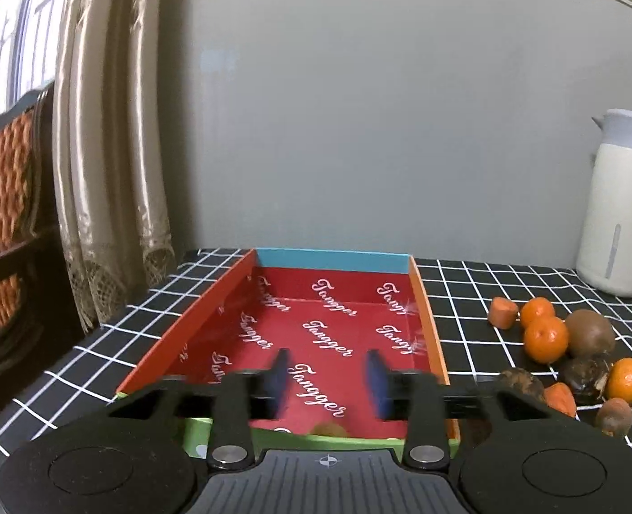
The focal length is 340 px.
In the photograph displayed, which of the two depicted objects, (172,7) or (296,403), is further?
(172,7)

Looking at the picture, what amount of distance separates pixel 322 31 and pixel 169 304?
46.6 cm

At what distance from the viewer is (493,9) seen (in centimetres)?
37.3

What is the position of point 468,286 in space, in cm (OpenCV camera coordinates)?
(19.6, 3.6, 40.0)

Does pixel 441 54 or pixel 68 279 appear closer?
pixel 441 54

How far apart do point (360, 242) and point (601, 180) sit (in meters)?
0.403

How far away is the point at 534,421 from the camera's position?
61mm

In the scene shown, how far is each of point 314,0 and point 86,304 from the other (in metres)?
0.665

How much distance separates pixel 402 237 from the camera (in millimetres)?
533

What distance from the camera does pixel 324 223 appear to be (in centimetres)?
55.9

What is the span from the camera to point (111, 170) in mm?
506

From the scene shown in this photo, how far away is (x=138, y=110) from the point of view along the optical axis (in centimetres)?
48.7

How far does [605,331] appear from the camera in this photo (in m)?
0.209

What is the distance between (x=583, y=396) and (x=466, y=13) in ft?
1.770

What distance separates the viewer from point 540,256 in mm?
477

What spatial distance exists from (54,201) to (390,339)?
0.679 m

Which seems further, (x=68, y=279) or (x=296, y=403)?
(x=68, y=279)

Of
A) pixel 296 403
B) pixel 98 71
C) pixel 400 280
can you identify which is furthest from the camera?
pixel 98 71

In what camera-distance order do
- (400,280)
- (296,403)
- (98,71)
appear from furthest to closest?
1. (98,71)
2. (400,280)
3. (296,403)

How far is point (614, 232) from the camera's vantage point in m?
0.323

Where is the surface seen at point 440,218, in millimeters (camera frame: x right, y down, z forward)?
(198, -63, 508)

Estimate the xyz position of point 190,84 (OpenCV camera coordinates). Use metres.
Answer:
(-0.234, -0.322, 0.536)

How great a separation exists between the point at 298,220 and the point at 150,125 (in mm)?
318
